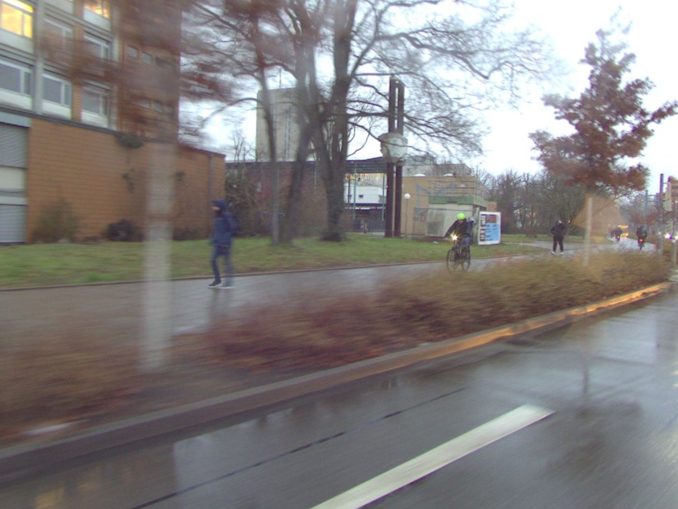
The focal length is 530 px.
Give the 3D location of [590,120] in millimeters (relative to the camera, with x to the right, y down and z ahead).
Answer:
(5576, -2881, 12215)

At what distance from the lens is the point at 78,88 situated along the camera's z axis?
14.6 feet

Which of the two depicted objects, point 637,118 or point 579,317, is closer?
point 579,317

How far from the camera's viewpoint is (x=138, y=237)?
2322 cm

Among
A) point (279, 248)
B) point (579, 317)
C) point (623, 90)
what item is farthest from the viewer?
point (279, 248)

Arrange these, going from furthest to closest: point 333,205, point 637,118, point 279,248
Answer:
point 333,205 → point 279,248 → point 637,118

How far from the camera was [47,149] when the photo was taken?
66.0 feet

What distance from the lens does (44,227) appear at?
778 inches

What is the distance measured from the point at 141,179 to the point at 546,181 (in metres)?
35.7

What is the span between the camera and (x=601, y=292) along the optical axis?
11410 millimetres

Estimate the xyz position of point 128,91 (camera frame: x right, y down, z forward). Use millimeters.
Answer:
(-2000, -1484, 4839)

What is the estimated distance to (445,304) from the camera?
7.64m

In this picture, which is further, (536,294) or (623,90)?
(623,90)

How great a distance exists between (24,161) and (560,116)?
727 inches

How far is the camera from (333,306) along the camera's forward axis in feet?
20.9

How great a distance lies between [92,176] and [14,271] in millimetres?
13664

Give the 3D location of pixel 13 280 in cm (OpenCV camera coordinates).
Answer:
(-592, 46, 925)

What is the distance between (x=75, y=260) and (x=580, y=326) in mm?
10667

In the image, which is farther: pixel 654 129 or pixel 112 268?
pixel 654 129

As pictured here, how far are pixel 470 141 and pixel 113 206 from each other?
613 inches

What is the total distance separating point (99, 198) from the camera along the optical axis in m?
22.5

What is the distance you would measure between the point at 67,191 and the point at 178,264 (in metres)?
11.5

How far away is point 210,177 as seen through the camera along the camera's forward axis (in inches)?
1157
